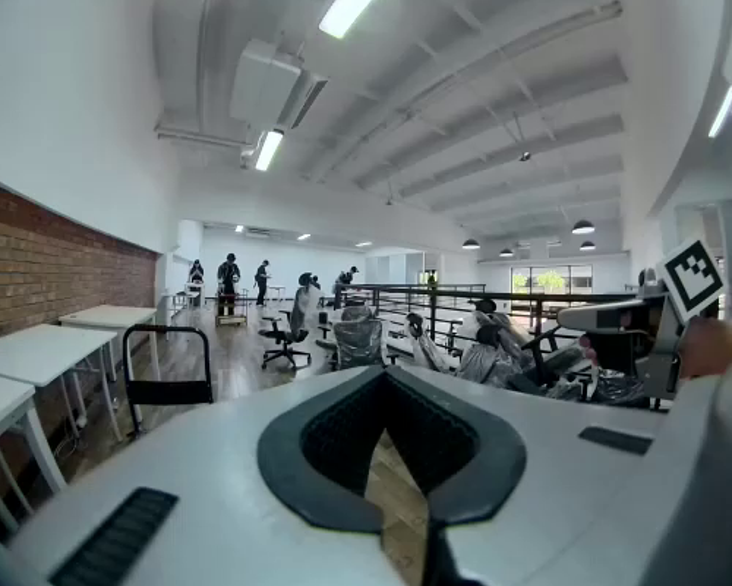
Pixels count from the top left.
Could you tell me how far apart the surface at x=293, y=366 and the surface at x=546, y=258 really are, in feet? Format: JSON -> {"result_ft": 21.3}
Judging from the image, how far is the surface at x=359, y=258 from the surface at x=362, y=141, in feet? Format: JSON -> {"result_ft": 11.1}
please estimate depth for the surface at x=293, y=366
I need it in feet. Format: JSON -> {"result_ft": 8.9}
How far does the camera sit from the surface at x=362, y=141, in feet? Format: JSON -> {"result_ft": 9.7}
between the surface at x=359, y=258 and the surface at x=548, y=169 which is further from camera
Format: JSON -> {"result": "surface at x=359, y=258"}
